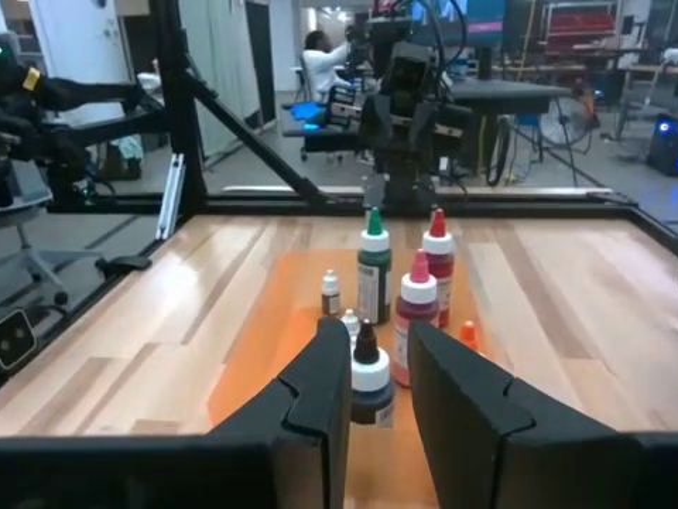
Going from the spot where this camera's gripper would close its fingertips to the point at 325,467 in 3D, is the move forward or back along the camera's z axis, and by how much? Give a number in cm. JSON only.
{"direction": "back", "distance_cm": 5.0}

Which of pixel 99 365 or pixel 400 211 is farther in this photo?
pixel 400 211

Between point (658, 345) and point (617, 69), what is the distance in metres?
4.840

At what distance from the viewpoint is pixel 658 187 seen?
12.259ft

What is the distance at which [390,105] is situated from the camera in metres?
0.585

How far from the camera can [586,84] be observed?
14.375 ft

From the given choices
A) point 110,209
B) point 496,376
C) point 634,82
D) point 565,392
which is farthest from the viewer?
point 634,82

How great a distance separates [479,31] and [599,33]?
392.1 centimetres

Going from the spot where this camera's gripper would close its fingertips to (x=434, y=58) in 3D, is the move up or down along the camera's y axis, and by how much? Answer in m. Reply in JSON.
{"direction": "up", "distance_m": 0.262}

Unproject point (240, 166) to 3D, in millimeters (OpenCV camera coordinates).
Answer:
(-878, -788, 4097)

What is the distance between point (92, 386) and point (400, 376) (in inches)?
10.62

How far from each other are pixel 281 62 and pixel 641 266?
496.3 centimetres

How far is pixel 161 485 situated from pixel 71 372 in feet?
1.494

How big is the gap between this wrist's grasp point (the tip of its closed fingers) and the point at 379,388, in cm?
16.5

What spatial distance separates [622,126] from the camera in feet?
14.357

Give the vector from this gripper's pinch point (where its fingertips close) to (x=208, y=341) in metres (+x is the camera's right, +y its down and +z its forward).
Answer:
(-0.141, 0.068, 0.348)

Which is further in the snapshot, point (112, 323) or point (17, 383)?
point (112, 323)

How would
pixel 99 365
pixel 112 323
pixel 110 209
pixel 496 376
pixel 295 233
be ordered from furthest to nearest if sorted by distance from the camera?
pixel 110 209 > pixel 295 233 > pixel 112 323 > pixel 99 365 > pixel 496 376

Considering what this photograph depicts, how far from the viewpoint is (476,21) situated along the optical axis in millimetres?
1193

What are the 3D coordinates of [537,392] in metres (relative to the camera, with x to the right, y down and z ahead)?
(0.030, 0.021, 0.069)

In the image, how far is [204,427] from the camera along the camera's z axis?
35.2 cm

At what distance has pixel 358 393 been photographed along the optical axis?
0.865 ft

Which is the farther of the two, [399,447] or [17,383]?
[17,383]

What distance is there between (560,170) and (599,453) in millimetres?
4535

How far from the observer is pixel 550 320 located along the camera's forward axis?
18.84 inches

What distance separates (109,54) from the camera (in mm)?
4056

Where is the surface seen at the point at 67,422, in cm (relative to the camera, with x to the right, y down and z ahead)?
(-21.7, 13.4, 35.9)
